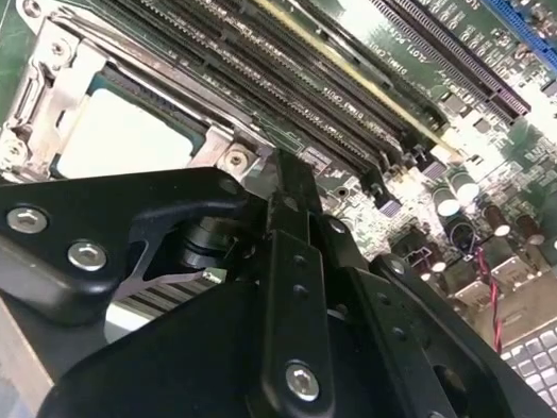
range the spot at (289, 386) to the spot at (262, 123) (inches) = 4.2
range the spot at (324, 307) to the spot at (324, 176) (inches) = 3.6
range the spot at (76, 214) to the spot at (339, 97) (inches) = 3.9
the spot at (183, 152) depth from viewpoint (inches) = 5.9
